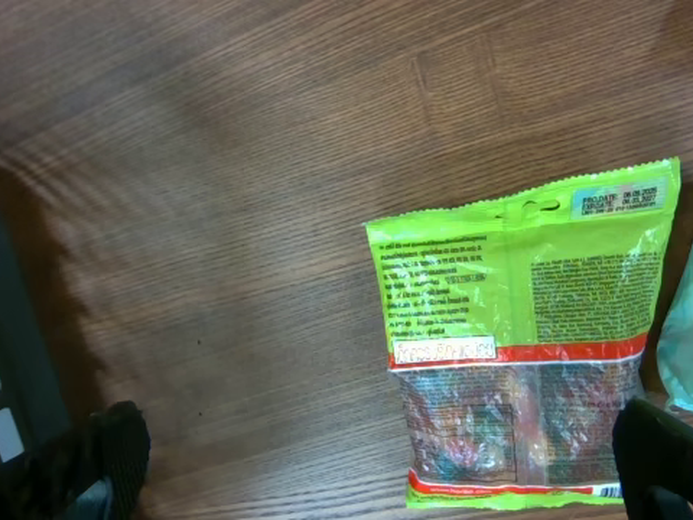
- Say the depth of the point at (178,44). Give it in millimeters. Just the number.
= 262
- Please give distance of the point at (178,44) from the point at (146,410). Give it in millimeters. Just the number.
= 215
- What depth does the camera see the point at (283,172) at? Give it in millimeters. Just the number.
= 259
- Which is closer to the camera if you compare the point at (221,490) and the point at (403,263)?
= point at (403,263)
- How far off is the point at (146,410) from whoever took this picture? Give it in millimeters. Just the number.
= 296
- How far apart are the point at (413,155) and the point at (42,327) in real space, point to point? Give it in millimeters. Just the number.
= 249
